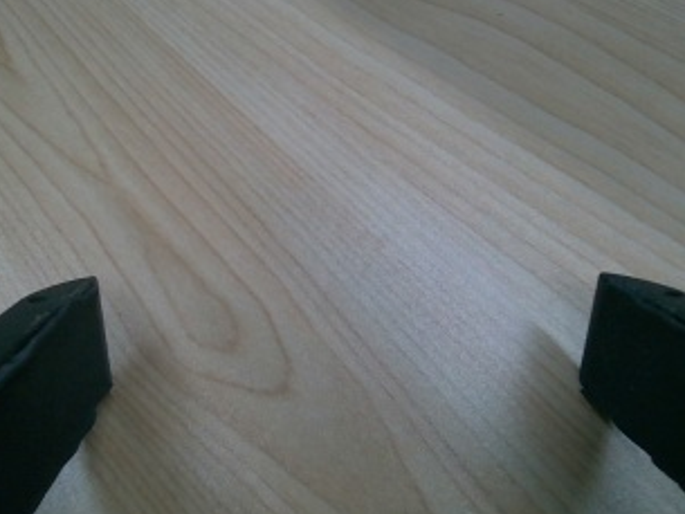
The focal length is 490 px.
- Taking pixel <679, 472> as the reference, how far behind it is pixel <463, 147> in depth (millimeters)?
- 54 mm
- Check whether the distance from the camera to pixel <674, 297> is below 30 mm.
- nope
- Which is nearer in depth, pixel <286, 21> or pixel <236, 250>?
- pixel <236, 250>
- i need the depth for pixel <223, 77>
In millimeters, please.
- 130 mm
